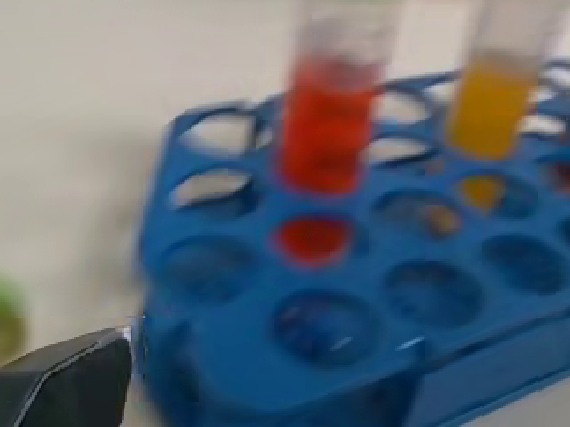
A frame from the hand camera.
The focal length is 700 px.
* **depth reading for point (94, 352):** 3.4 inches
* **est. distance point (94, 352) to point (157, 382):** 4.6 inches
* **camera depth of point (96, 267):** 9.8 inches
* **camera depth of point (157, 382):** 7.8 inches
